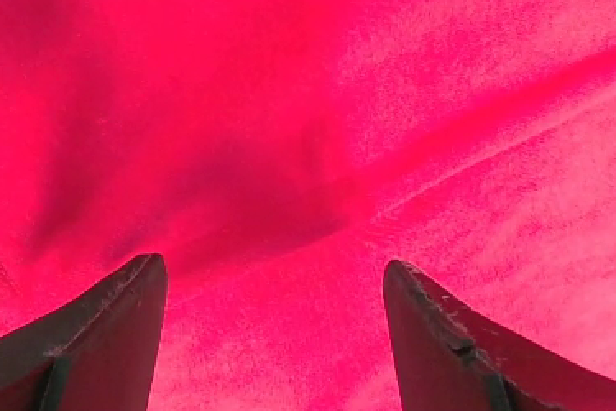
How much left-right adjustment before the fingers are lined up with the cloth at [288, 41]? 3 mm to the right.
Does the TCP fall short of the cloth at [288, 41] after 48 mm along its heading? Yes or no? No.
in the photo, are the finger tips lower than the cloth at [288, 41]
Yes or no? Yes.
